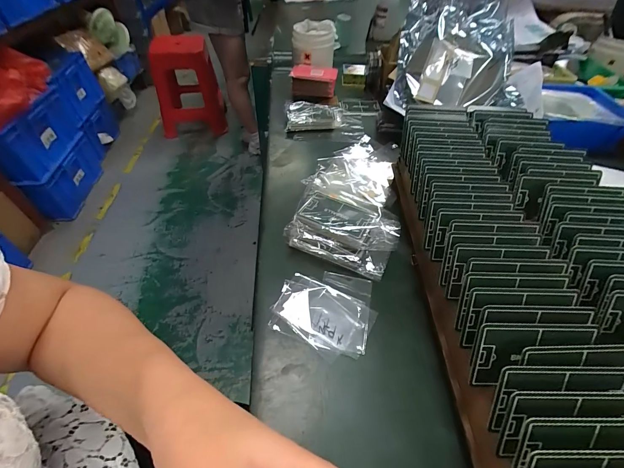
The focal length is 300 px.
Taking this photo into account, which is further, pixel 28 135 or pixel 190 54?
pixel 190 54

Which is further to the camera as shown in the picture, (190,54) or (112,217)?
(190,54)

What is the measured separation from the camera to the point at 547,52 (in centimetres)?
61.3

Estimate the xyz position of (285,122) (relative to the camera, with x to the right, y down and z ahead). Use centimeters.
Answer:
(-5.1, -21.1, 55.9)

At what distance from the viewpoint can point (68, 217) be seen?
1370 millimetres

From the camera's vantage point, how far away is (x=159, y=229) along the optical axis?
1371 mm

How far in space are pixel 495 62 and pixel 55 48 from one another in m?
2.223

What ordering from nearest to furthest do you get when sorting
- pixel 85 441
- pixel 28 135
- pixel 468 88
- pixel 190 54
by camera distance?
1. pixel 85 441
2. pixel 468 88
3. pixel 28 135
4. pixel 190 54

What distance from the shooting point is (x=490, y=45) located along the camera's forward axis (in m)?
0.578

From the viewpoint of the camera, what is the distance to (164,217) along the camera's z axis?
148.4cm

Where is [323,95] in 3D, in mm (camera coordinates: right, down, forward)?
(25, -303, 644)

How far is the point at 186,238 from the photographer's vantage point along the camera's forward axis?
1.387m

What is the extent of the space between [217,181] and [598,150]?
1595mm

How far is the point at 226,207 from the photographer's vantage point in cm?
152.3

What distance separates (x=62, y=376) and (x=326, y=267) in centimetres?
26.1

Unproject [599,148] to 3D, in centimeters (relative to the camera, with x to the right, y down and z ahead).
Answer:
(48.7, -14.5, 50.1)

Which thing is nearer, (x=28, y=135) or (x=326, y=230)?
(x=326, y=230)

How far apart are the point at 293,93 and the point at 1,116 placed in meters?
1.232

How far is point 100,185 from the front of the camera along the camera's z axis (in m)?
1.550

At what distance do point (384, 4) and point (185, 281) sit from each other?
3.778ft

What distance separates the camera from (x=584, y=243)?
0.258m

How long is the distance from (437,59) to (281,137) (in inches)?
12.51

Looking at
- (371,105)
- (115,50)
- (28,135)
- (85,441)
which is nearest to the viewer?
(85,441)
